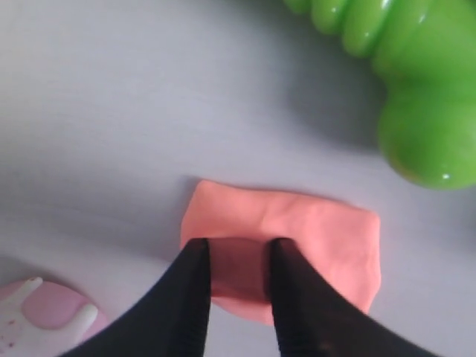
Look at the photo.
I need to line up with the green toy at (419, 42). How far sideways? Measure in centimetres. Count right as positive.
3.8
